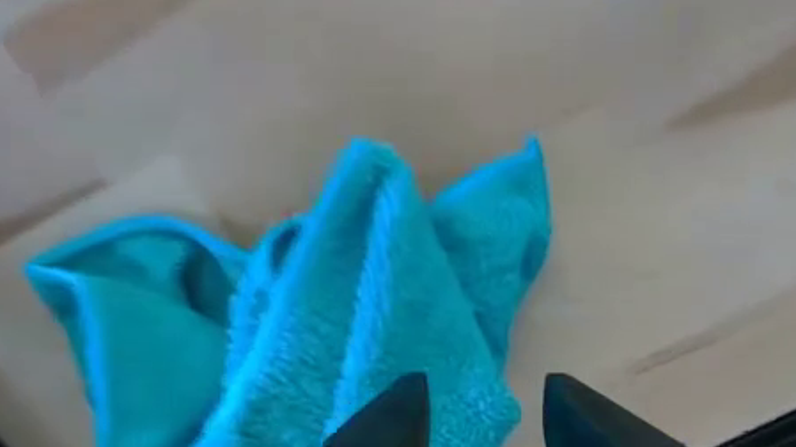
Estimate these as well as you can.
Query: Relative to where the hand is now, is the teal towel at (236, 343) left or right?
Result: Left for the teal towel at (236, 343).
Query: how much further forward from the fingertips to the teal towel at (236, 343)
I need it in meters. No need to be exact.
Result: 0.05 m or so.
